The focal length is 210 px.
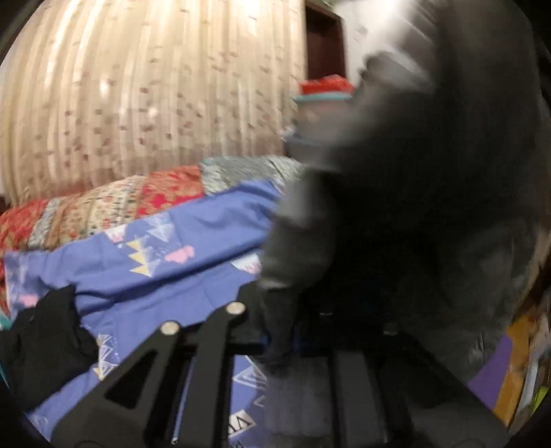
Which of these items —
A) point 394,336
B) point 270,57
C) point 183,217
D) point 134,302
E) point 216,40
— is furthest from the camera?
point 270,57

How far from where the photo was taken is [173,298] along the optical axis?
462 mm

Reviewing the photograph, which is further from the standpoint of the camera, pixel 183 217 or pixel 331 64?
pixel 331 64

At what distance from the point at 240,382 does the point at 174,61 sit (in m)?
1.463

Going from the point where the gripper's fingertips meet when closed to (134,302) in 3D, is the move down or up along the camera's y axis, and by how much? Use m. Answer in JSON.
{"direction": "down", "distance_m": 0.179}

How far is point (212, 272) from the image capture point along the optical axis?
55.6cm

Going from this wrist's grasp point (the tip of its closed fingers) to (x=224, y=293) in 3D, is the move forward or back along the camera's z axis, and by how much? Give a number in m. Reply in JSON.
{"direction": "forward", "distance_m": 0.366}

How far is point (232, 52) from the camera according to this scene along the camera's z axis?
105.7 centimetres

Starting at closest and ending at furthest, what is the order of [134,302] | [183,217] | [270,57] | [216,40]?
[134,302], [183,217], [216,40], [270,57]

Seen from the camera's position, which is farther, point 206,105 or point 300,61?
point 300,61

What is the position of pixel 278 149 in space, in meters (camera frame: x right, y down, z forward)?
(0.004, -0.520, 1.543)

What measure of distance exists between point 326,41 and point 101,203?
2240mm

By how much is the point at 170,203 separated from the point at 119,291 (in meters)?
0.336

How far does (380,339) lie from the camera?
0.061 meters

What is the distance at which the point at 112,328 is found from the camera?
13.41 inches

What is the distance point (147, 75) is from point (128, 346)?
1277 mm

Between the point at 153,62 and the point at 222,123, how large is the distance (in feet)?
2.077

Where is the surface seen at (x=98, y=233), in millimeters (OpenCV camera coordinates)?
(-535, 44, 464)

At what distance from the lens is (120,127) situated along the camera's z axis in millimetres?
853

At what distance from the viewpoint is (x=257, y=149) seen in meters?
1.484

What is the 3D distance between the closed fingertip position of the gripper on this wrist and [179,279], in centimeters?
47.8

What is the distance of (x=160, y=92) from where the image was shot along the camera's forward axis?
0.928 meters

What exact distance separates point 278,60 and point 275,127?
0.540 metres

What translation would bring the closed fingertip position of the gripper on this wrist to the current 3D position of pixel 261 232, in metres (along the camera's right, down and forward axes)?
(-0.051, 0.007, 0.535)

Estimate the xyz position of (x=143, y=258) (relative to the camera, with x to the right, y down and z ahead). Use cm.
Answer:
(-36.7, 10.8, 49.1)

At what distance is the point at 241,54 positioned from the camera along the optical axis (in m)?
1.095

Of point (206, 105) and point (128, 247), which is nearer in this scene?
point (128, 247)
